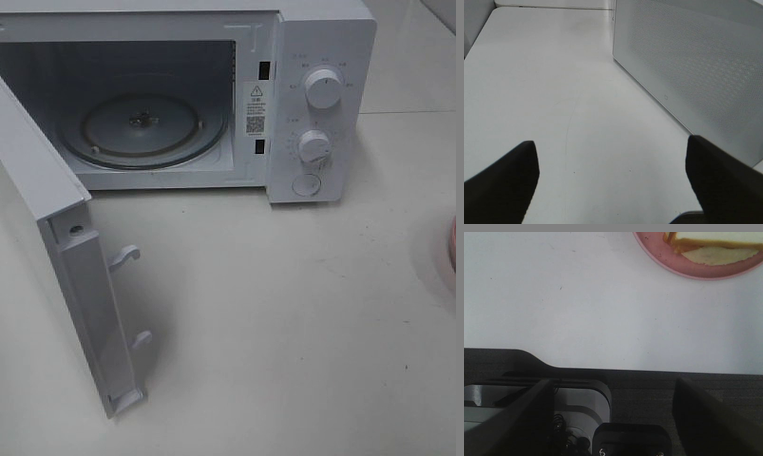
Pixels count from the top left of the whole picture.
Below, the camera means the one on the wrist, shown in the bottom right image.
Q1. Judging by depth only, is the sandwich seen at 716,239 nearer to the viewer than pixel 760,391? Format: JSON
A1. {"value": true}

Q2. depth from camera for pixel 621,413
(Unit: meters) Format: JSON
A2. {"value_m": 1.238}

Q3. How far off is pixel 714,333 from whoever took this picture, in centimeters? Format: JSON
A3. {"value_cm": 31.3}

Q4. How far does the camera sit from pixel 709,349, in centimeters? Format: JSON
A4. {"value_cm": 31.4}

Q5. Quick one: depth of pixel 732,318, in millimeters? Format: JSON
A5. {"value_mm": 311}

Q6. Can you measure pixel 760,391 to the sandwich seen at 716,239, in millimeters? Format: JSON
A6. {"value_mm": 1175}

